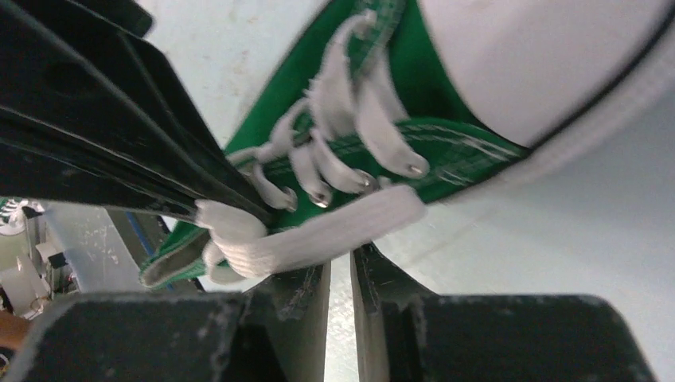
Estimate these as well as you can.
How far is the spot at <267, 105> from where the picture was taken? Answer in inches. 6.1 inches
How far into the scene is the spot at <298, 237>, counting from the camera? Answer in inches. 3.9 inches
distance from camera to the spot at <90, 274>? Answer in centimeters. 60.4 centimeters
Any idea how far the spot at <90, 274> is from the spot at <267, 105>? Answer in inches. 25.2 inches
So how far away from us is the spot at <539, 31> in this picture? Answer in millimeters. 78 millimeters
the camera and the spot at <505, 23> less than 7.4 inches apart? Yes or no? yes
